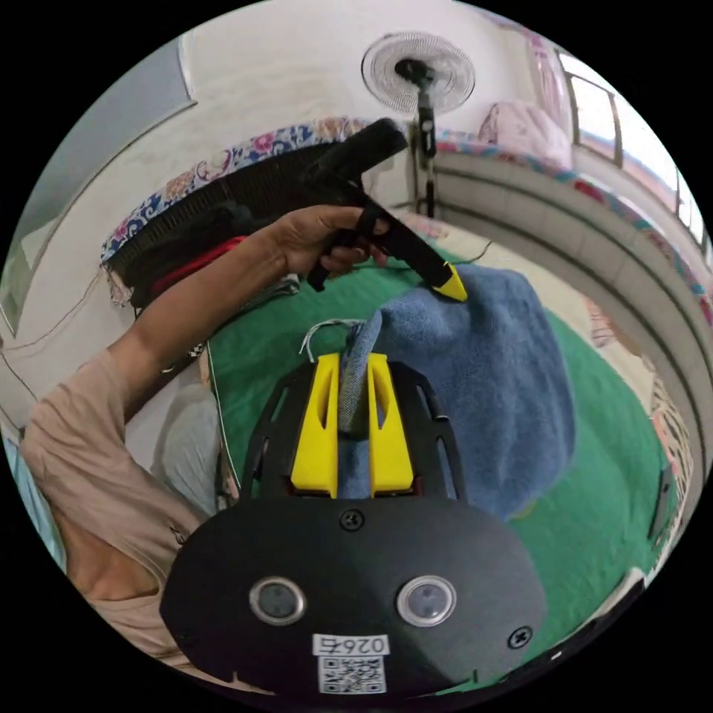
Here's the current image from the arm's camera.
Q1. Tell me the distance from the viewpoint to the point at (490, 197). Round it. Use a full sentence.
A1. The range from the camera to the point at (490, 197) is 0.85m.

